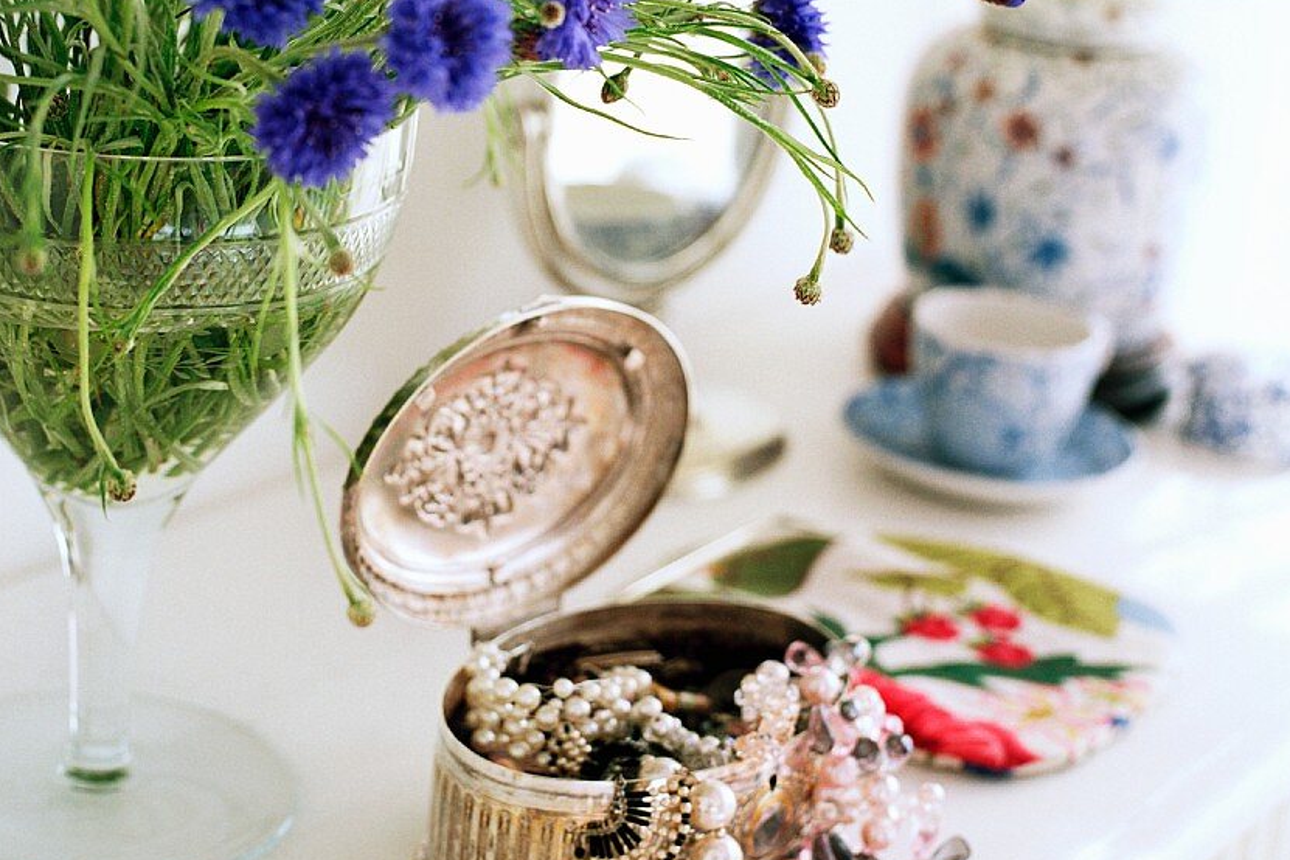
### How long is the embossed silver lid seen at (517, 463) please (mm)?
112 millimeters

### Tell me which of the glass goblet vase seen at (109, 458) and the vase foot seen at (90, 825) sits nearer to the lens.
the glass goblet vase

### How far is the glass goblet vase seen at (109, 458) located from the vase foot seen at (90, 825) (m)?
0.163 meters

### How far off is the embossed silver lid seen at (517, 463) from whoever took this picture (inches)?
36.7 inches

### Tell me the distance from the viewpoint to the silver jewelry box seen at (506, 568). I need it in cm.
93.8 centimeters

